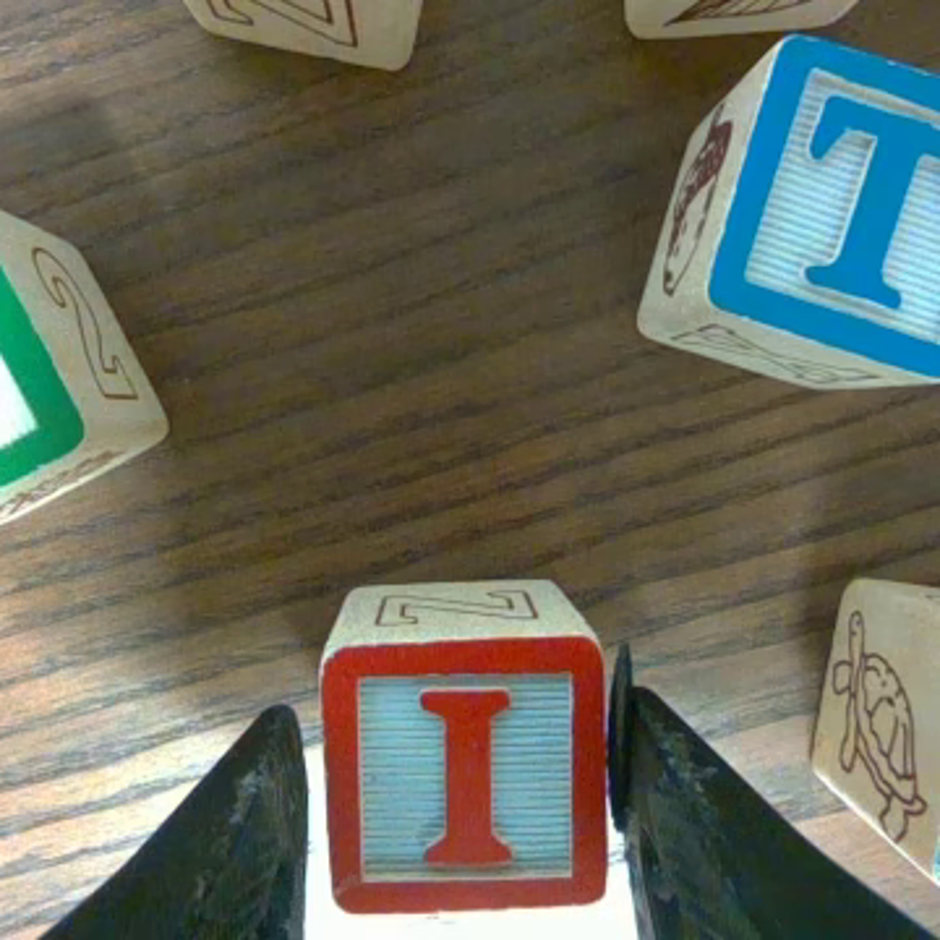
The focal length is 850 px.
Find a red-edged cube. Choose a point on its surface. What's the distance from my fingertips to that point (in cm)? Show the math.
Where the fingertips would meet: at (439, 776), depth ≈ 9.5 cm
Red-edged cube: at (463, 664), depth ≈ 8.7 cm
Ahead = object depth - fingertip depth = 8.7 - 9.5 = -0.8 cm
Right of the fingertips ≈ 0.2 cm
Down from the fingertips ≈ -1.4 cm
Distance = √(ahead² + right² + down²) = √((-0.8)² + 0.2² + (-1.4)²) = 1.6 cm
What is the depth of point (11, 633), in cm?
11.8
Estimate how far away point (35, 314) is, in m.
0.088
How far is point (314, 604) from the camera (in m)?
0.119
